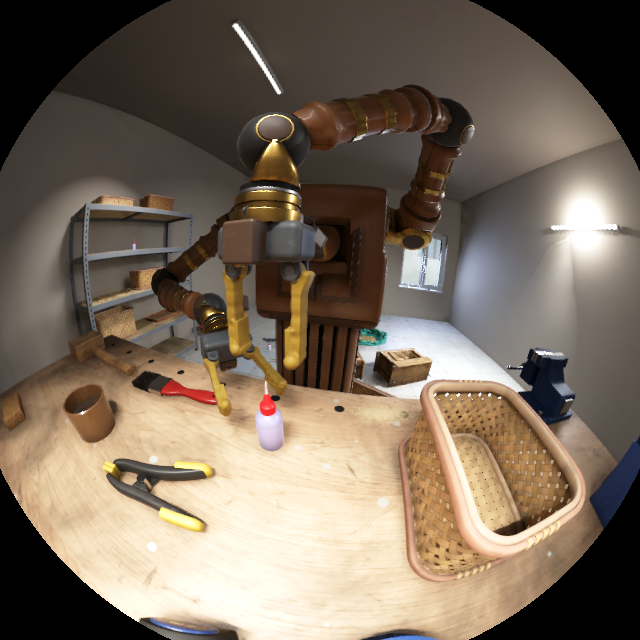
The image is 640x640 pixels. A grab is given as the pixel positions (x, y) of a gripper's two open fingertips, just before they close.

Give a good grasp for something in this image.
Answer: [[242, 411], [293, 413]]

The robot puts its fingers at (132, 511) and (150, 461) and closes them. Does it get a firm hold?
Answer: Yes

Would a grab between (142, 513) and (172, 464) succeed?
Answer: Yes

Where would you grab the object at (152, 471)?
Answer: [[149, 518], [165, 464]]

